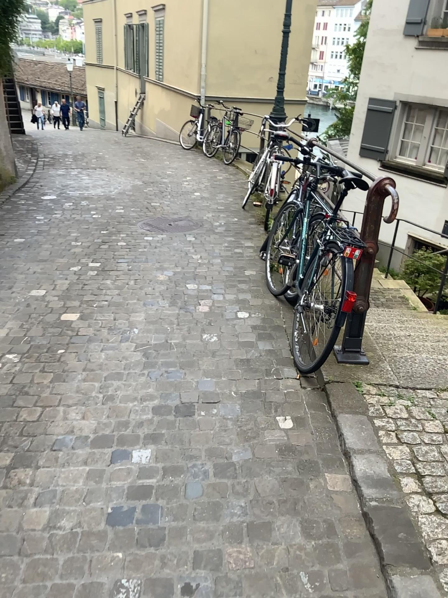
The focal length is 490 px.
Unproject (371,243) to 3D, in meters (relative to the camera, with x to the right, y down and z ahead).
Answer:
(0.73, -0.24, 2.44)

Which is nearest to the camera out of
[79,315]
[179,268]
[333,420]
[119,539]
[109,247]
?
[119,539]

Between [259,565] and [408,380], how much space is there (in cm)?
131

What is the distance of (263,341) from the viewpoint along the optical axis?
2938 mm

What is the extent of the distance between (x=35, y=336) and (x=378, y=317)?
255 cm

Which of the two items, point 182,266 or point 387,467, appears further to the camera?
point 182,266

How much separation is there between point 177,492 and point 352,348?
4.32 feet

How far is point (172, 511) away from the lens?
1743 millimetres

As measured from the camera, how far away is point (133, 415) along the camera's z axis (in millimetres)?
2244

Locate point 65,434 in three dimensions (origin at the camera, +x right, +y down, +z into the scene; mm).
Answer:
(-675, 607, 2115)

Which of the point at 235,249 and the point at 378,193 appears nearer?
the point at 378,193

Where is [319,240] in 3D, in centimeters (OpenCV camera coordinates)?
(51, -27, 260)

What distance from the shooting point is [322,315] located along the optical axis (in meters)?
2.66

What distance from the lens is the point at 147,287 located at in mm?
3707

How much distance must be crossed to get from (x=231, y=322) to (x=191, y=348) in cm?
42

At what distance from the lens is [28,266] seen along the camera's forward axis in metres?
4.07

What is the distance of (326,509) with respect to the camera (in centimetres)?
176

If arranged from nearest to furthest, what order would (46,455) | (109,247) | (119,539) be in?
1. (119,539)
2. (46,455)
3. (109,247)

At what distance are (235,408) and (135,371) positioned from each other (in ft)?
2.01

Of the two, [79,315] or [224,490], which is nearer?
[224,490]

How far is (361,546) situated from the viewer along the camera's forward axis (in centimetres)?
161

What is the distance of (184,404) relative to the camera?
7.67 feet

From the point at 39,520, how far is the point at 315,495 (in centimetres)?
98
